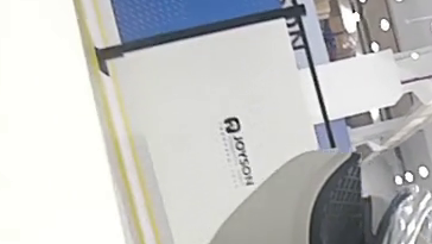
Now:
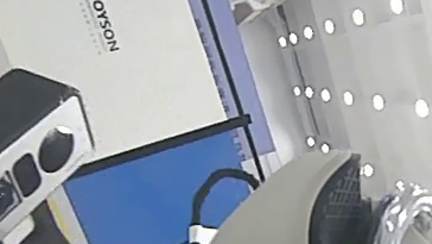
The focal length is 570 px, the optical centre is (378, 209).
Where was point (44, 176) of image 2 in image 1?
moved
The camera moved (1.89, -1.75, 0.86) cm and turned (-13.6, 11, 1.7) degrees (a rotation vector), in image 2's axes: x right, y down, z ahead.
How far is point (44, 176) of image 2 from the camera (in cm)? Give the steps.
Match in image 1: it moved, so can't triangulate
Depth by eye ≈ 21.2 cm
